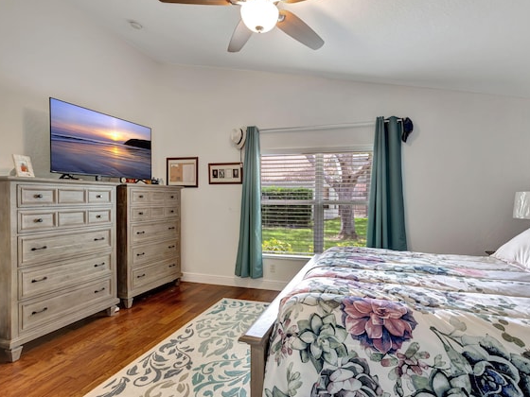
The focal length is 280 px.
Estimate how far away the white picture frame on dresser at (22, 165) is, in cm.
228.3
